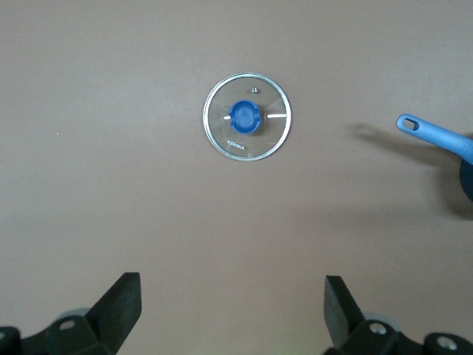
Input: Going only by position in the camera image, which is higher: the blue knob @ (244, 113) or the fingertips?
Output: the blue knob @ (244, 113)
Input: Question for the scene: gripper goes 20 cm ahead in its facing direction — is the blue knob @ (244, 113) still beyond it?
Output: yes
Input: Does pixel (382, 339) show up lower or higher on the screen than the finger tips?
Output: lower
